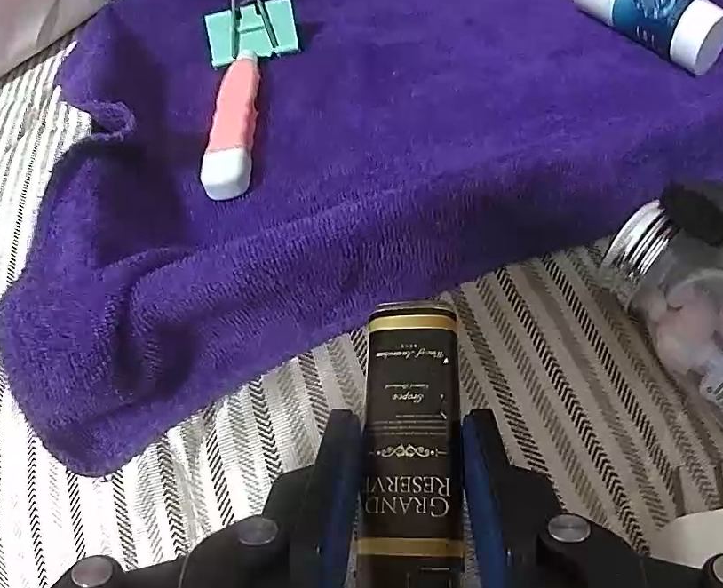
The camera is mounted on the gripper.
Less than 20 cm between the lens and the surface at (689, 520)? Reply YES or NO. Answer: YES
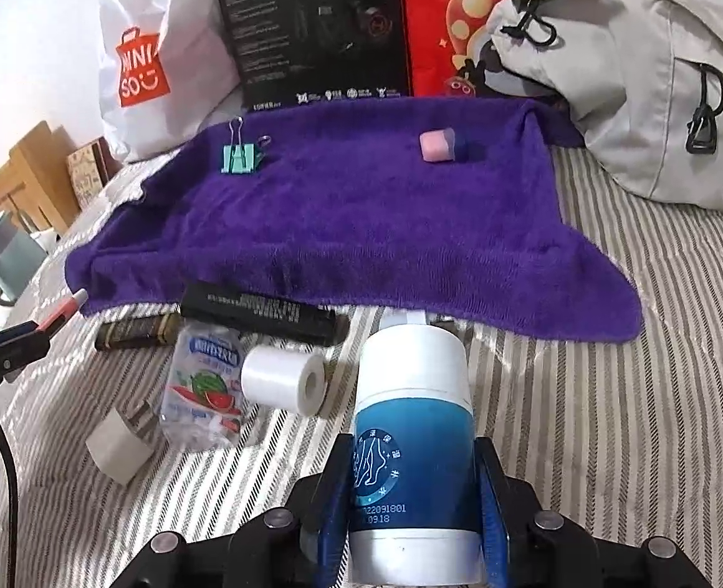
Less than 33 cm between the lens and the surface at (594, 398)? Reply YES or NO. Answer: YES
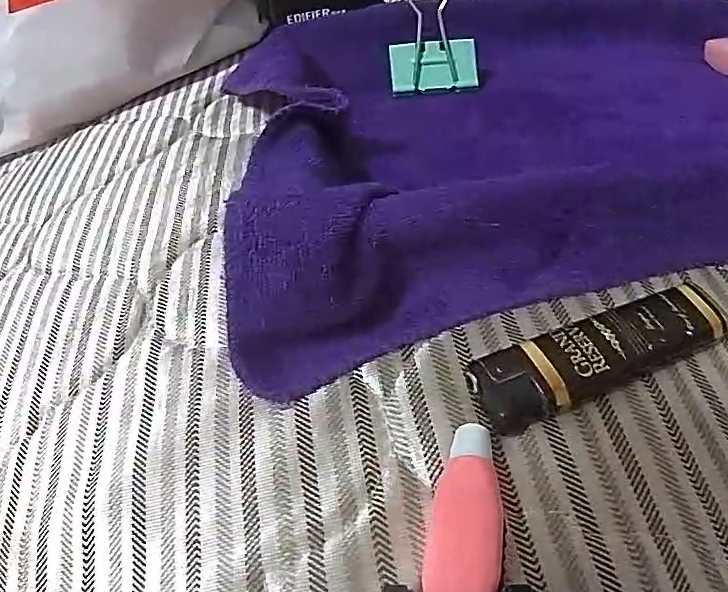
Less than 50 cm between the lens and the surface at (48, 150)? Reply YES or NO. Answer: YES
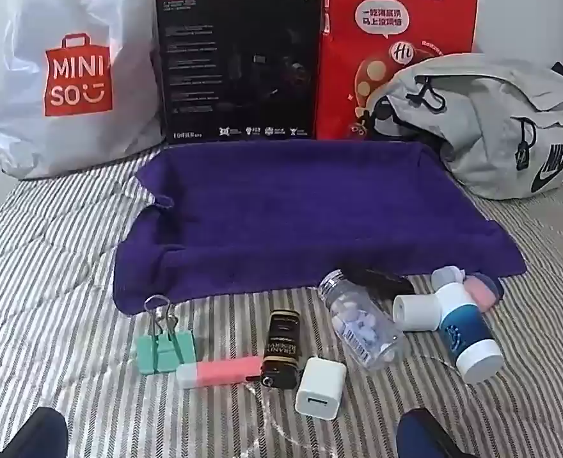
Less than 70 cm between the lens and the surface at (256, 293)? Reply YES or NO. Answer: YES
